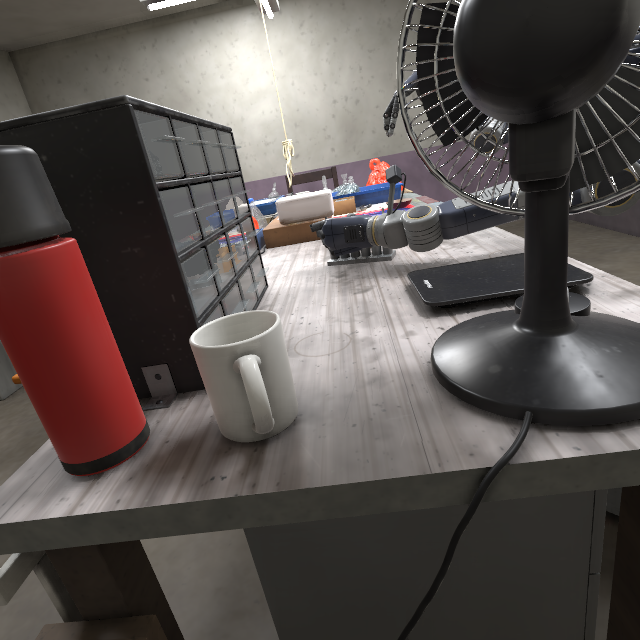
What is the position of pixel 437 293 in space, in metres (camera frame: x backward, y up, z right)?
(-0.574, 0.037, 0.163)

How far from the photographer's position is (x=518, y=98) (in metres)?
0.240

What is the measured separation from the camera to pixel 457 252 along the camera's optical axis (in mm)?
827

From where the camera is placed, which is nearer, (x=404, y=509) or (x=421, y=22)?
(x=404, y=509)

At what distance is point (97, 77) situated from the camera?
464.7 centimetres

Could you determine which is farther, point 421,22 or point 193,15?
point 193,15

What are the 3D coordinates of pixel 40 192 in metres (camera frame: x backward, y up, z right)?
(-0.303, 0.094, -0.205)

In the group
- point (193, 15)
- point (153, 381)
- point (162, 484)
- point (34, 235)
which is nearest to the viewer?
point (34, 235)

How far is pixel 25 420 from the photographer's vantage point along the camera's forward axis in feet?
7.052

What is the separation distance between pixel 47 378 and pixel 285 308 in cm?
40.5

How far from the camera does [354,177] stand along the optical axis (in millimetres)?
4935

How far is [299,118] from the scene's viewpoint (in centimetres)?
473.0

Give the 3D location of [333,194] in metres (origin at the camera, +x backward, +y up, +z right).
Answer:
(-2.034, 0.618, 0.066)

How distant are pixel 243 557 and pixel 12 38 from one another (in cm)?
558.7

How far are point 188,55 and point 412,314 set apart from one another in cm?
516.3

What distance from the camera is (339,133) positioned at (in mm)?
4773

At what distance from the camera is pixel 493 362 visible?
0.364 metres

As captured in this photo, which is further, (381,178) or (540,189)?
(381,178)

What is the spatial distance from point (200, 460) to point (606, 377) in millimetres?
332

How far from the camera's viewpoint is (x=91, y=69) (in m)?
4.620

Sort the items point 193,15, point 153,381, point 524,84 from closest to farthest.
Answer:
point 524,84 → point 153,381 → point 193,15

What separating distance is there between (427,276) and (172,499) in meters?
0.488

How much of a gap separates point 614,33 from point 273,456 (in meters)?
0.345
